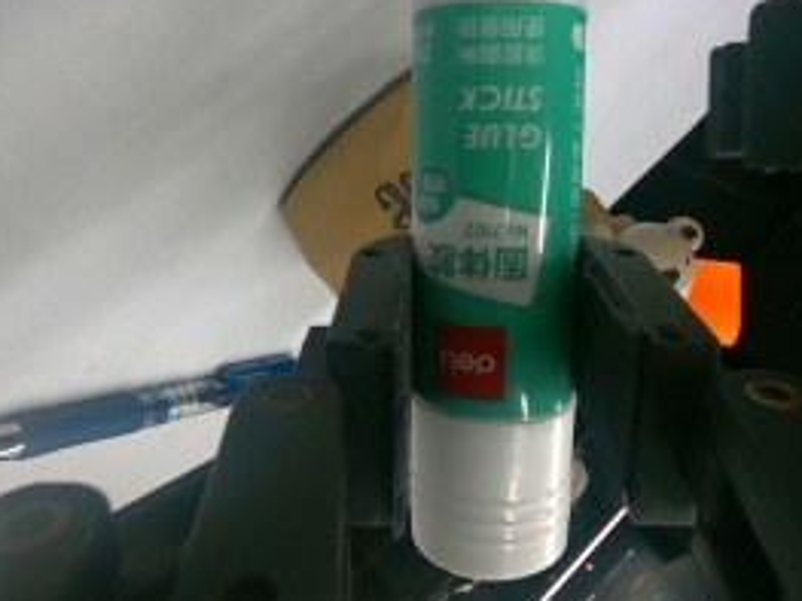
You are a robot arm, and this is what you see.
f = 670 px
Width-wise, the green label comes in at 0.8 inches.
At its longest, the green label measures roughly 1.9 inches.
